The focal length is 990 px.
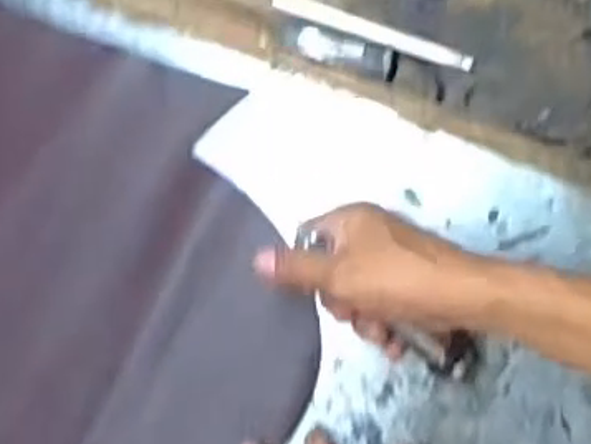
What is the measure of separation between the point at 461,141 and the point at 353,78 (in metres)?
0.086

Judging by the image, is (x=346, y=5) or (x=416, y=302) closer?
(x=416, y=302)

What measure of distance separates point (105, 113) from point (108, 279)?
110 millimetres

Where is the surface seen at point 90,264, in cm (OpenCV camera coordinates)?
(-13.3, 2.8, 67.3)

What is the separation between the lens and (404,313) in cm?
55.4

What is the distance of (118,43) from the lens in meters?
0.681

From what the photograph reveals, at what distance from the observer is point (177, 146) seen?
2.193ft

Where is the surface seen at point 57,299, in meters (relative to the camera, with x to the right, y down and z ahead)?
(-0.154, 0.051, 0.674)

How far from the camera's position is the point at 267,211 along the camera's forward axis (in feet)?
2.154

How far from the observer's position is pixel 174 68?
2.192ft

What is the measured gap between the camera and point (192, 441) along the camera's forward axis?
0.644m

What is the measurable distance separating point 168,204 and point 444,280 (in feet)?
0.704

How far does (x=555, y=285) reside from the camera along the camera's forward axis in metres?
0.506

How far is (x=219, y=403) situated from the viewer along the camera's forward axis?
64.7cm

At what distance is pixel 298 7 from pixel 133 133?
141 mm

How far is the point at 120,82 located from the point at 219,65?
0.220ft

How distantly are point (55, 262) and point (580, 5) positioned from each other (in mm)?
391

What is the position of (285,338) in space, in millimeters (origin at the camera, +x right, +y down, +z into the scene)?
(-5, 76, 648)

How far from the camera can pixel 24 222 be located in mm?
680
